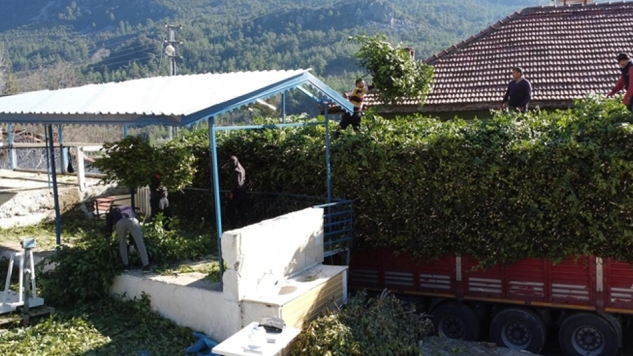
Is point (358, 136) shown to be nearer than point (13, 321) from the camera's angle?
No

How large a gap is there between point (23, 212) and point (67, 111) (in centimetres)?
503

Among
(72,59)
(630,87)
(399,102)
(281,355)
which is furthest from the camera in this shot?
(72,59)

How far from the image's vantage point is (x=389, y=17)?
2172 inches

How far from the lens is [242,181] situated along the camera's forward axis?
1115cm

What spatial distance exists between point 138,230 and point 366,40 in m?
6.81

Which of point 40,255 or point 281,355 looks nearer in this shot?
point 281,355

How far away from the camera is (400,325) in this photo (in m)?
8.18

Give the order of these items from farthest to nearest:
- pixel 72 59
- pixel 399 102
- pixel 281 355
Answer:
pixel 72 59 > pixel 399 102 > pixel 281 355

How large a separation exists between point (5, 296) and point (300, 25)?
4914 centimetres

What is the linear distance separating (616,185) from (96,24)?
7245 cm

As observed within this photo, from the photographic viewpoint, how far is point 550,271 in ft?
29.7

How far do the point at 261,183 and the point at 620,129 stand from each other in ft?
21.6

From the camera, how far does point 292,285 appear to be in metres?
8.26

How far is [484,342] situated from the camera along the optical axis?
349 inches

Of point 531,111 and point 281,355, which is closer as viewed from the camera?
point 281,355

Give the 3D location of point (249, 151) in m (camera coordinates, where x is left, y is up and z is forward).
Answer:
(1.38, 0.55, 12.21)

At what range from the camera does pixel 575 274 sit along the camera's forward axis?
8.91m

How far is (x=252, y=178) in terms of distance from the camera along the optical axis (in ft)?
39.8

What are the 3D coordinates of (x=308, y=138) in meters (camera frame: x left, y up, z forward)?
(0.14, 0.75, 11.20)

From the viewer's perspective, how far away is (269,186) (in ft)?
38.9

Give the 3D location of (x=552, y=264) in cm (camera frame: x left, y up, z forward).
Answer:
(-359, -131, 897)

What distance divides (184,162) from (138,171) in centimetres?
82
